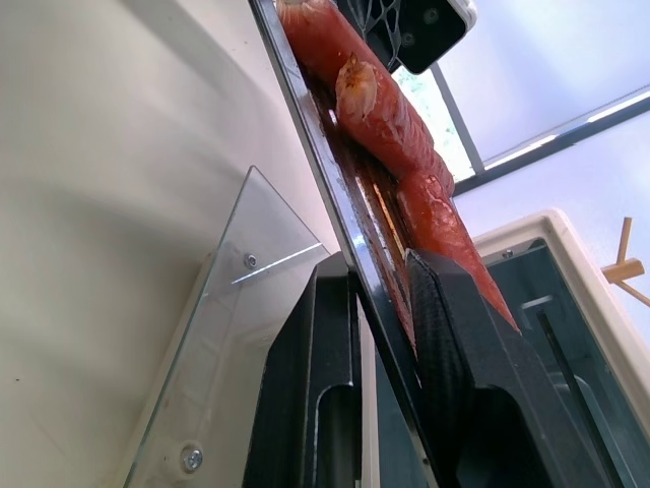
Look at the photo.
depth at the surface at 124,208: 21.0 centimetres
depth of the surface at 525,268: 28.2 centimetres
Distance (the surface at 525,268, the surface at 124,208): 26.1 centimetres
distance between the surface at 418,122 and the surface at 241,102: 28.7 centimetres
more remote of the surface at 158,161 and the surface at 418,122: the surface at 158,161
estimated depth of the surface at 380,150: 12.0 centimetres
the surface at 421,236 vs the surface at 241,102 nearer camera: the surface at 421,236
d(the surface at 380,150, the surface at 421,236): 2.8 centimetres
